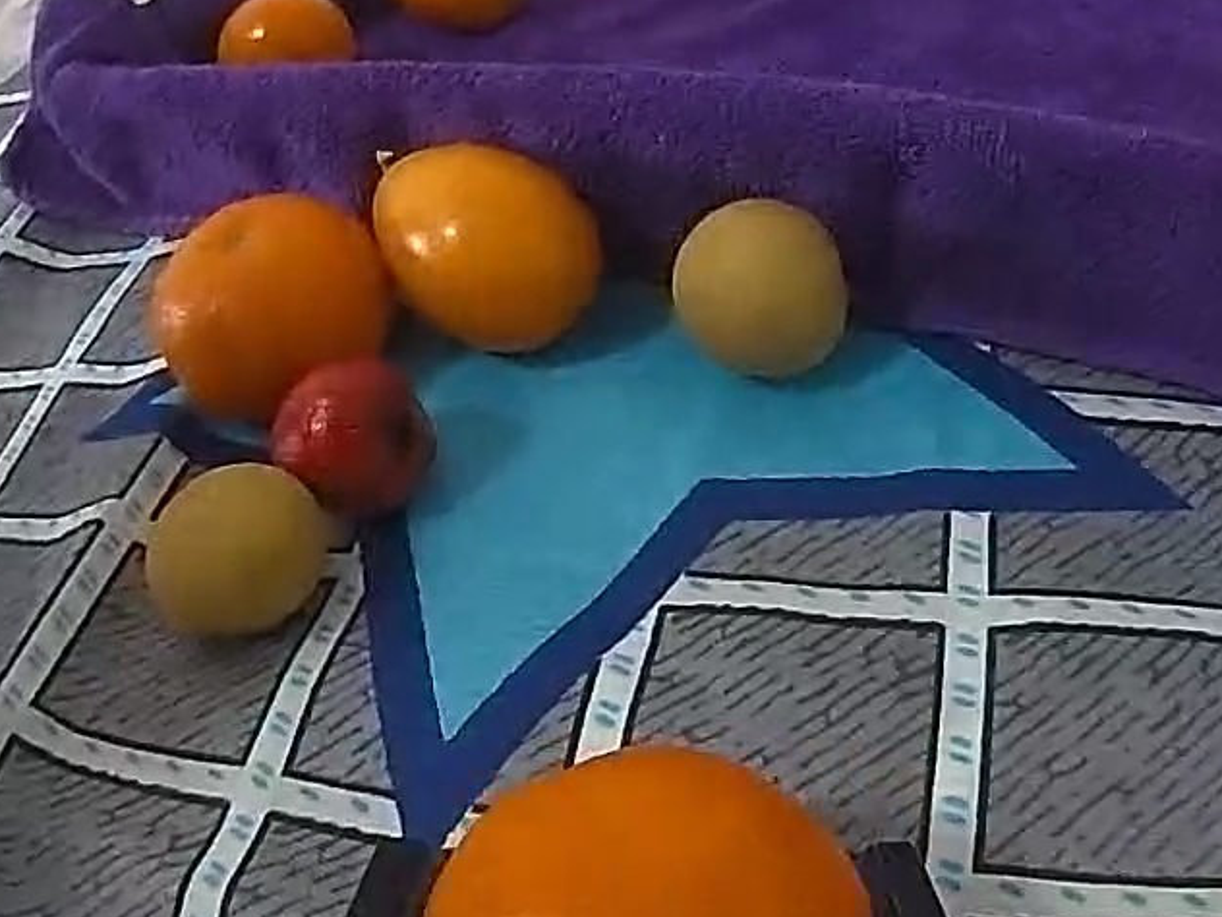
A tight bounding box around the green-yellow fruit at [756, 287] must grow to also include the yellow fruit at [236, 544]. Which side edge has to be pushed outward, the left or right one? Left.
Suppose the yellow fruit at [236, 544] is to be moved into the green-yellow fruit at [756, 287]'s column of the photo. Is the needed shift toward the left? No.
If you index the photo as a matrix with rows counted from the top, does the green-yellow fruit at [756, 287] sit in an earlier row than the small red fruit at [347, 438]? Yes.
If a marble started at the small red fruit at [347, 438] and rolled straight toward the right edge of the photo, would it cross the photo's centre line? Yes.
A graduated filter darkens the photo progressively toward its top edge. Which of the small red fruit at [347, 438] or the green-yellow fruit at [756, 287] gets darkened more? The green-yellow fruit.
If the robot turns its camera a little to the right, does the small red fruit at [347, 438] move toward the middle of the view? No.
